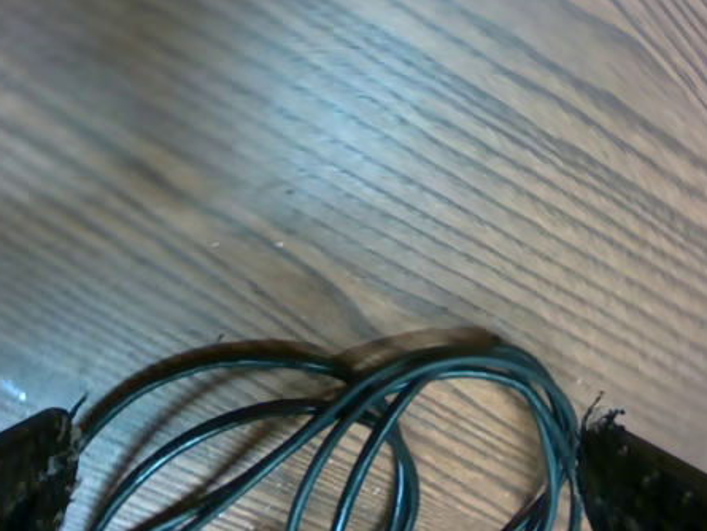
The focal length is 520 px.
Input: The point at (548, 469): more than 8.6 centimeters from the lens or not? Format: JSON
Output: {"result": true}
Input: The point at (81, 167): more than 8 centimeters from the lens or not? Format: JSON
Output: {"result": true}
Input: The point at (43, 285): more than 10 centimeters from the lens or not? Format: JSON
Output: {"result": true}
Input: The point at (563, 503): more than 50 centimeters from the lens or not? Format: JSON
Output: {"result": false}
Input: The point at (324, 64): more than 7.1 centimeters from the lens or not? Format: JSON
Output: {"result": true}
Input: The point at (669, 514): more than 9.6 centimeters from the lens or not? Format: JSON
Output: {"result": false}
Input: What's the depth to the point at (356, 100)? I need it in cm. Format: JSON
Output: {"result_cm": 15.6}
